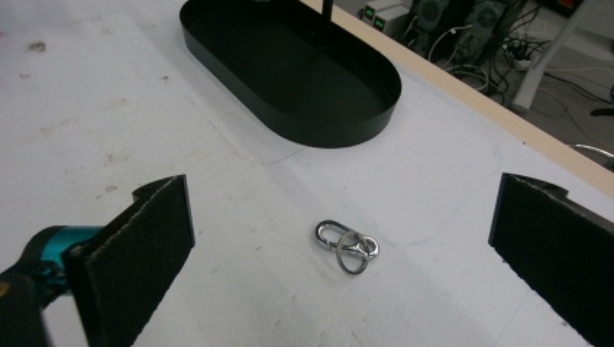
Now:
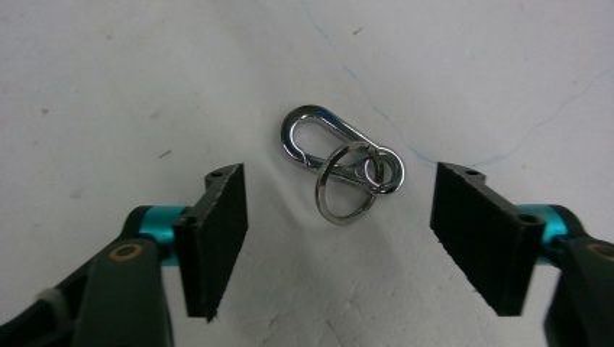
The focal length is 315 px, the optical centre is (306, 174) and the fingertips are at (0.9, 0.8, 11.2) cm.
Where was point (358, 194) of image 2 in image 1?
[358, 262]
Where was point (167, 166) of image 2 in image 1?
[259, 254]
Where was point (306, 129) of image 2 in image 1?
[327, 232]
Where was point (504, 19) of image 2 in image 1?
[414, 177]
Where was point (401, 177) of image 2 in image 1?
[377, 249]
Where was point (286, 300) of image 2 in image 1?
[327, 321]
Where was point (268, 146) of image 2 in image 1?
[309, 241]
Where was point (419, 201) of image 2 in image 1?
[389, 263]
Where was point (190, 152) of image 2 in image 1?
[270, 246]
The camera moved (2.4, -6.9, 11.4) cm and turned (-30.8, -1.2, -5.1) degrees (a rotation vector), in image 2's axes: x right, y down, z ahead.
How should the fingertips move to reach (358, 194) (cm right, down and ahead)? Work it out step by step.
Same point in image 1: (358, 262)
Lens distortion: small
Without the rotation = (358, 262) rotated by (30.8, 1.2, 5.1) degrees = (364, 93)
Shift in y = 93 - 194 = -101 px
Pixels from centre = 93 - 174 = -81 px
Depth = (focal length · move down - pixels from centre · move ahead) / shift = (315 · (-6.9) - (-81) · 11.4) / (-101) = (-2173.5 - (-923.4)) / (-101) = -1250.1 / (-101) = 12.4 cm
Right of the camera = (x - centre x) · depth / focal length = (358 - 306) · 12.4 / 315 = 2.0 cm
Down from the camera = (y - centre y) · depth / focal length = (194 - 174) · 12.4 / 315 = 0.8 cm
From the fingertips = (right, down, depth) - fingertips = (2.0, 0.8, 12.4) - (0.9, 0.8, 11.2) = (1.1, 0.0, 1.2) cm
Would closing now pinch that exact spot? maybe
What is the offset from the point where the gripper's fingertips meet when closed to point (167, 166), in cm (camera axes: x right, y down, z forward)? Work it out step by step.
Same point in image 1: (259, 254)
Lens distortion: small
Without the rotation = (259, 254) rotated by (30.8, 1.2, 5.1) degrees = (266, 76)
Shift in x = 266 - 167 = 99 px
Pixels from centre = 266 - 306 = -40 px
Depth = (focal length · move right - pixels from centre · move ahead) / shift = (315 · 2.4 - (-40) · 11.4) / 99 = (756 - (-456)) / 99 = 1212 / 99 = 12.2 cm
Right of the camera = (x - centre x) · depth / focal length = (167 - 306) · 12.2 / 315 = -5.4 cm
Down from the camera = (y - centre y) · depth / focal length = (166 - 174) · 12.2 / 315 = -0.3 cm
From the fingertips = (right, down, depth) - fingertips = (-5.4, -0.3, 12.2) - (0.9, 0.8, 11.2) = (-6.3, -1.1, 1.0) cm
Would closing now pinch that exact spot? no
